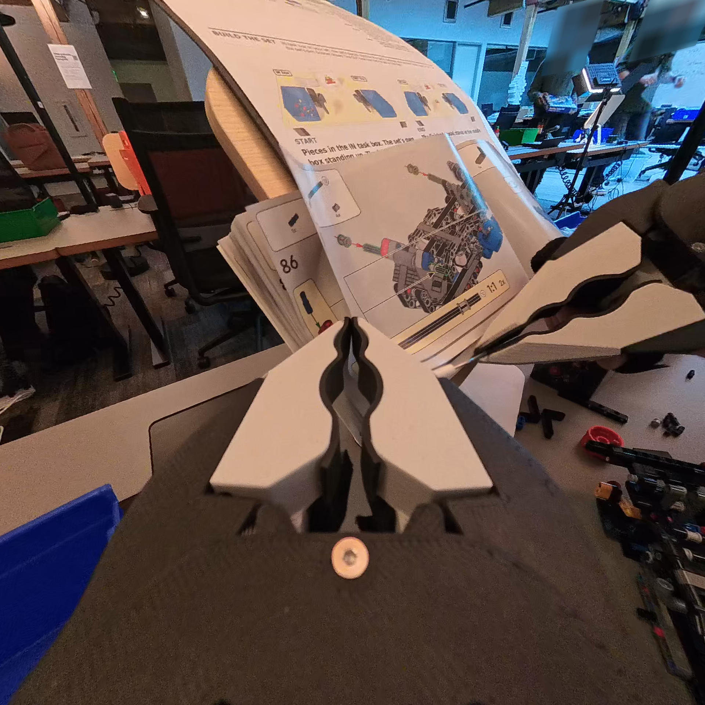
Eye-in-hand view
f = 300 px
I'm trying to figure out if the surface at (120, 44) or the surface at (602, 320) is closer to the camera. Which? Answer: surface at (602, 320)
The surface at (234, 378) and the surface at (297, 174): distance (m)? Answer: 0.342
Please tell me whether the surface at (72, 590) or the surface at (22, 176) is farther from the camera. Answer: surface at (22, 176)
I want to know how far the surface at (234, 378) is from the camera. Measure in m. Answer: 0.431
Can you tell me whether the surface at (26, 175) or the surface at (297, 174) is closer to the camera? Answer: surface at (297, 174)
Say how far the surface at (602, 320) is from the surface at (72, 590). Measure in m. Answer: 0.385
